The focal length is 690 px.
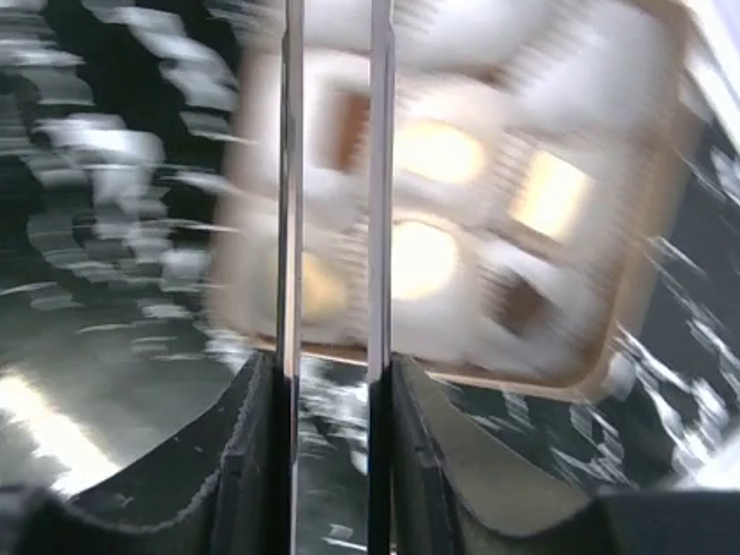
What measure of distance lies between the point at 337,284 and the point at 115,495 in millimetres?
247

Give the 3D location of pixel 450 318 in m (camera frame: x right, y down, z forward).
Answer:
(0.039, 0.020, 0.339)

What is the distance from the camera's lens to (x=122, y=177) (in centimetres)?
31.1

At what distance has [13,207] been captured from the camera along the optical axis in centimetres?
30.2

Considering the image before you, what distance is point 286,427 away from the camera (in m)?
0.13

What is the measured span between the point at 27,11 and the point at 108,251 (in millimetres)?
109

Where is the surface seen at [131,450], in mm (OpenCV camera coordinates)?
(-118, 85, 335)

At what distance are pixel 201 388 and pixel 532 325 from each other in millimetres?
170

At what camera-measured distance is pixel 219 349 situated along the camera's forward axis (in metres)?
0.34

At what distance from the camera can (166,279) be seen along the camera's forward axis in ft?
1.06

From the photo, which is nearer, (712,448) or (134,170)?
(134,170)

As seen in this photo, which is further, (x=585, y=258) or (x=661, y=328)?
(x=661, y=328)

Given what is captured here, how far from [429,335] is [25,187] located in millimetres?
198

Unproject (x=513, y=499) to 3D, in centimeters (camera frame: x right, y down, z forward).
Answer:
(1.5, 2.3, 7.3)

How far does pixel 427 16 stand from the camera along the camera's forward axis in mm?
304

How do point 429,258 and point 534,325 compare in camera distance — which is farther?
point 534,325

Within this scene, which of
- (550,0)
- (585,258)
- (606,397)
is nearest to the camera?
(550,0)

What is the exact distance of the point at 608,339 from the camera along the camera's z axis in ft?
1.07

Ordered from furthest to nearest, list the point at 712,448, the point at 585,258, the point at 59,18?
the point at 712,448, the point at 585,258, the point at 59,18

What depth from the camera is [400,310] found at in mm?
337

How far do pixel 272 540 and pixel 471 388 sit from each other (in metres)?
0.27

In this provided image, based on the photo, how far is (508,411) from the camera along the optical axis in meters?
0.38

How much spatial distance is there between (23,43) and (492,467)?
0.958 feet
